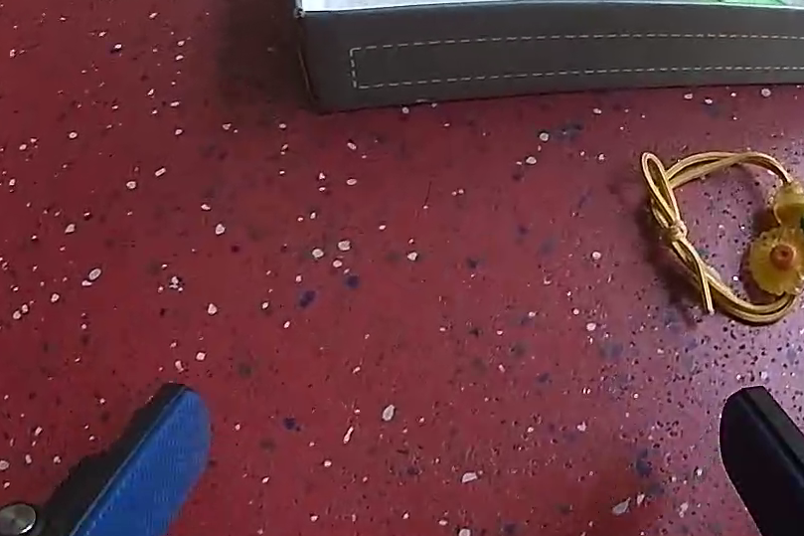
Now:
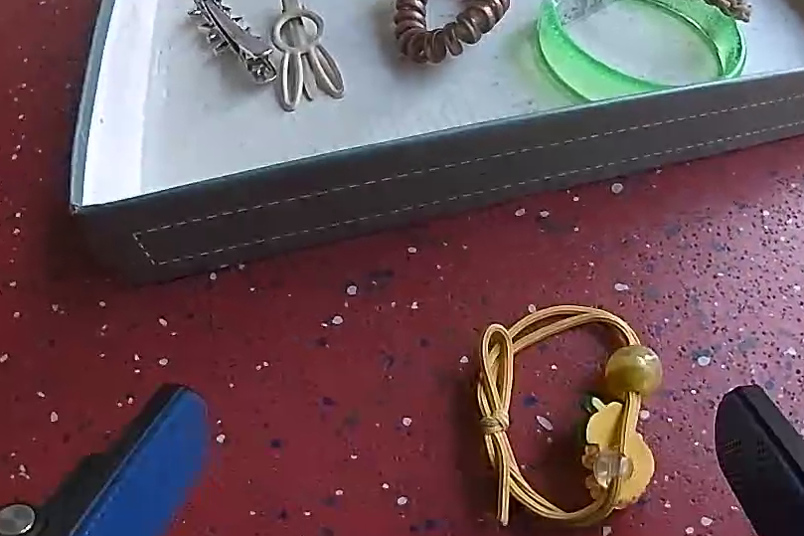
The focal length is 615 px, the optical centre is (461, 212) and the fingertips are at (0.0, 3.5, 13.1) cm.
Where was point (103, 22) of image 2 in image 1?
out of view
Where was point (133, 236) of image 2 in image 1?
[350, 51]
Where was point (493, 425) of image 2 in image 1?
[677, 232]
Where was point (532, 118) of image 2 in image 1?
[709, 7]
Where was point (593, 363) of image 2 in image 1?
[756, 206]
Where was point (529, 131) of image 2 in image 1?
[705, 18]
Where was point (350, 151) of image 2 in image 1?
[558, 2]
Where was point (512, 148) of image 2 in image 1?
[689, 31]
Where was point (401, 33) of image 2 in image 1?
out of view
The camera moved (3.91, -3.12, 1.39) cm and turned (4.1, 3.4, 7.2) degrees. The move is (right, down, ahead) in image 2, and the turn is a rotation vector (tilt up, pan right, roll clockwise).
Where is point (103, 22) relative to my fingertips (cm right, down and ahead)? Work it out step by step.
Same point in image 1: out of view, so can't triangulate
Estimated depth ~ 17.0 cm
Right of the camera ~ -11.8 cm
Down from the camera ~ -6.2 cm
From the fingertips = (right, down, depth) - fingertips = (-11.8, -6.2, 17.0) - (0.0, 3.5, 13.1) = (-11.8, -9.7, 3.9) cm
Would closing now pinch that exact spot? no
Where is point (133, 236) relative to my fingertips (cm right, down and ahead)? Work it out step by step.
Same point in image 1: (350, 51)
Lens distortion: too large to triangulate
Estimated depth ~ 13.4 cm
Right of the camera ~ -8.0 cm
Down from the camera ~ 0.6 cm
From the fingertips = (right, down, depth) - fingertips = (-8.0, 0.6, 13.4) - (0.0, 3.5, 13.1) = (-8.0, -2.9, 0.3) cm
Would closing now pinch that exact spot? no
